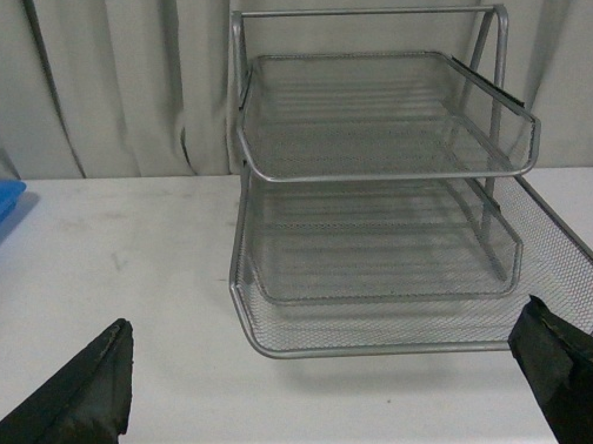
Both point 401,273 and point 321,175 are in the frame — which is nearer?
point 321,175

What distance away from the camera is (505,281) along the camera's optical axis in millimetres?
476

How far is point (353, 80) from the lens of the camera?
2.226 ft

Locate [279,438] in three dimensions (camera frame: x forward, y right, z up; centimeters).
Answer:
(36.8, -1.4, -17.0)

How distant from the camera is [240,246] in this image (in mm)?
357

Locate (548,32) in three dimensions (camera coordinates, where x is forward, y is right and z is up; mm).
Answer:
(642, 338, 255)

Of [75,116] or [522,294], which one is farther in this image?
[75,116]

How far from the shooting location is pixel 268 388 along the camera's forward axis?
407 millimetres

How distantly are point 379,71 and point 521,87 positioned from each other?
206mm

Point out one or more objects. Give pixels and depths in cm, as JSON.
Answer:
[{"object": "rack", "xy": [385, 118], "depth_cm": 71.1}]

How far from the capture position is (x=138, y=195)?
2.259 ft

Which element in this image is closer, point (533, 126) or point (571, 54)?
point (533, 126)

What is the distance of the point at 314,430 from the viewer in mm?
374

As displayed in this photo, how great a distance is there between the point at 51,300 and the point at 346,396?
13.04 inches

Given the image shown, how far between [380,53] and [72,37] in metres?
0.419

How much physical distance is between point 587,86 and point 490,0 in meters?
0.195

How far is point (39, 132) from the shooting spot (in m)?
0.676

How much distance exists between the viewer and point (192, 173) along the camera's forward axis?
73.4 cm
